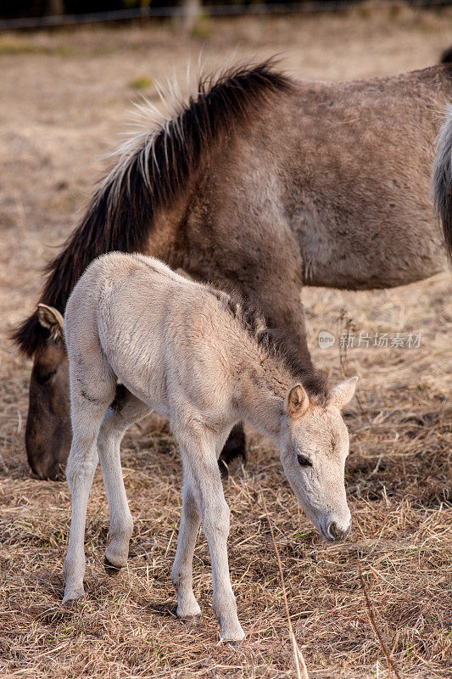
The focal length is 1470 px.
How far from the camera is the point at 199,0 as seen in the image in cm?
4741

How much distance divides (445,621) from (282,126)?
4.16 m

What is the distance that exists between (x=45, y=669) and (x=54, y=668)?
8 cm

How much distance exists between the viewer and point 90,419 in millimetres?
7328

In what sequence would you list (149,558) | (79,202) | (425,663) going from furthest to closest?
1. (79,202)
2. (149,558)
3. (425,663)

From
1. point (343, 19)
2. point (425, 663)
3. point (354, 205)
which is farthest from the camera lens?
point (343, 19)

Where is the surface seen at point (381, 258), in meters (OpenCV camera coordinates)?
(1.00, -0.52, 9.48)

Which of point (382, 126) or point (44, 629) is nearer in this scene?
point (44, 629)

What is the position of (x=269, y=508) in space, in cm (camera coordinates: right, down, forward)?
(25, 99, 864)

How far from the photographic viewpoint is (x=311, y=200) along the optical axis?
9430mm

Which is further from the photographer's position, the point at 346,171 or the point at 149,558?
the point at 346,171

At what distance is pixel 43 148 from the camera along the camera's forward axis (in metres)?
25.5

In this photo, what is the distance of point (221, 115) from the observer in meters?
9.52

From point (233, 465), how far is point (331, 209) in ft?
5.94

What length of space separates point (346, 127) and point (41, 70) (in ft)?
97.3

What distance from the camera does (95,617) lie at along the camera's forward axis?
6.68 metres

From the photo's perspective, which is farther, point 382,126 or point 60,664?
point 382,126

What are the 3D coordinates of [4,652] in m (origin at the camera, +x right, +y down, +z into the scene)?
(-0.95, 1.35, 6.33)

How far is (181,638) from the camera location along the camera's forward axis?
6.39 m

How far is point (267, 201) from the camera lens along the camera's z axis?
9.42 metres

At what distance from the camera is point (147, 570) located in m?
7.48

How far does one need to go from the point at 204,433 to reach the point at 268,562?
1390mm

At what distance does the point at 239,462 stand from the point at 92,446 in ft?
8.28
